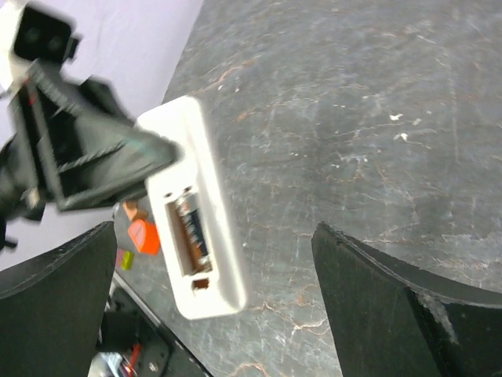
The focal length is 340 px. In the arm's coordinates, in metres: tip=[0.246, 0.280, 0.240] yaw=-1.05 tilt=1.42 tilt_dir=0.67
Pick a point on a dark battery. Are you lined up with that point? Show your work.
Dark battery: at (186, 202)
Going straight down, the gripper lands at: (397, 293)
Gap right in the image ≈ -0.039 m
Gap up in the image ≈ 0.030 m
Image right, in the arm's axes = (cos(yaw), sin(yaw)) = (cos(-1.05), sin(-1.05)) = (0.498, -0.867)
Image up, in the arm's axes = (-sin(yaw), cos(yaw)) = (0.867, 0.498)
Move = gap right × image right + gap up × image up = -0.039 × (0.498, -0.867) + 0.030 × (0.867, 0.498) = (0.007, 0.049) m
Target = tip + move = (0.246, 0.280) + (0.007, 0.049) = (0.253, 0.329) m
Distance to move = √(0.007² + 0.049²) = 0.049 m
Lined up (within 0.02 m)? 0.049 ≥ 0.02, so no
